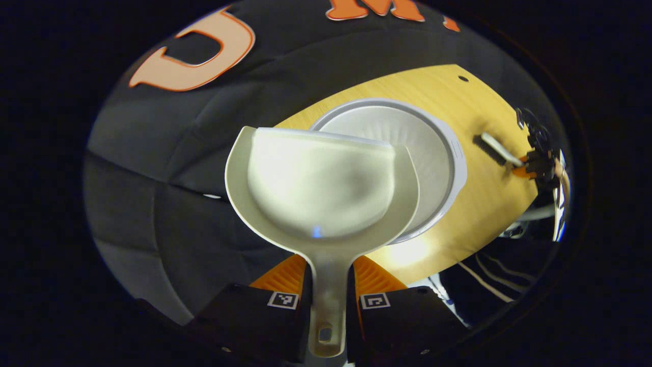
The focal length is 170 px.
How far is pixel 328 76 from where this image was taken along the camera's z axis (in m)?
0.357

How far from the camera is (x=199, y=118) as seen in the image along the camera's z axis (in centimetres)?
30.0

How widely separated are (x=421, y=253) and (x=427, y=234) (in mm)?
62

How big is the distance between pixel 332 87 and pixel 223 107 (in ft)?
1.062

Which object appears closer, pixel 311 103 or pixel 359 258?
pixel 359 258

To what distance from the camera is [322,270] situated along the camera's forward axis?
101mm

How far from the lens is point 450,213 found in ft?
1.167

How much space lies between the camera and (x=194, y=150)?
390 mm

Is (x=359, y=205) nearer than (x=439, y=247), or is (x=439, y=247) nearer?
(x=359, y=205)

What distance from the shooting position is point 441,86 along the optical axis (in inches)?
16.40

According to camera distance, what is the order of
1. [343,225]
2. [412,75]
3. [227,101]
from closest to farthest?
[343,225] → [227,101] → [412,75]

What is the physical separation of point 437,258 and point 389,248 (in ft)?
0.518

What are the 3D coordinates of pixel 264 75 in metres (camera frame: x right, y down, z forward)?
(-0.144, -0.295, 0.277)

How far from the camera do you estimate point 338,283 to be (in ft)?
0.308

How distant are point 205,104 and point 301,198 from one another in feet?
1.269

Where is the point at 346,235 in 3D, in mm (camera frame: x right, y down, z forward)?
(20, 53, 147)

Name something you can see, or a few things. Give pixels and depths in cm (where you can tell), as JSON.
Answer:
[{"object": "wooden counter", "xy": [489, 204]}, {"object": "garbage bin", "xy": [448, 153]}, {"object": "dustpan", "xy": [320, 188], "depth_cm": 16.1}, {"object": "small broom", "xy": [496, 149]}]

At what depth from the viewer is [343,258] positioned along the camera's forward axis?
0.110 meters
